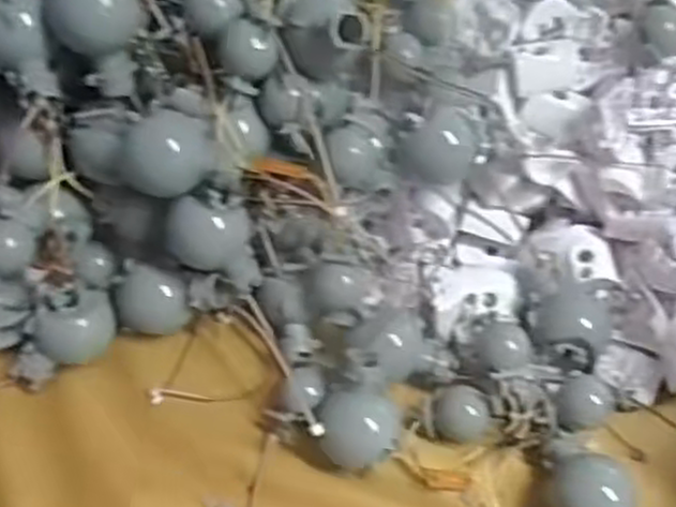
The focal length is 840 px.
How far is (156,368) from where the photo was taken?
40.2 centimetres

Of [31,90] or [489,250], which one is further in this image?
[489,250]

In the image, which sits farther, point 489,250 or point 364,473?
point 489,250

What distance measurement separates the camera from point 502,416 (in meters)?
0.374

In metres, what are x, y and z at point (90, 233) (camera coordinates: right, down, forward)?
(-0.120, -0.010, 0.408)

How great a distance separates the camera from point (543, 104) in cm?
41.2

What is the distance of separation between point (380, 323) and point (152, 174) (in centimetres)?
12.0

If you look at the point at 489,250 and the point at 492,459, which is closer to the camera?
the point at 492,459

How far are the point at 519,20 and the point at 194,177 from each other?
184mm

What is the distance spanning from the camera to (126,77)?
379 mm

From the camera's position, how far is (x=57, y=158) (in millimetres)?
389

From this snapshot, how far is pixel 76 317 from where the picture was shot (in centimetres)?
39.1

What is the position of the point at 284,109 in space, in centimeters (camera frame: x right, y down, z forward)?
(-2.4, -6.3, 37.4)

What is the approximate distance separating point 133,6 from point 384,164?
0.129m

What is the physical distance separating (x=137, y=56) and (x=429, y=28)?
14.0cm

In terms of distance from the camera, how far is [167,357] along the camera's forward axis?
1.332ft

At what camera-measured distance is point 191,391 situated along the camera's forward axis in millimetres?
399

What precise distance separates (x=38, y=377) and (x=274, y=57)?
0.186m

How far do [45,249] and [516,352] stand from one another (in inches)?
8.66

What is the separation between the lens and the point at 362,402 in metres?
0.362

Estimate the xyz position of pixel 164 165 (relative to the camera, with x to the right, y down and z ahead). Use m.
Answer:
(-0.074, -0.037, 0.362)
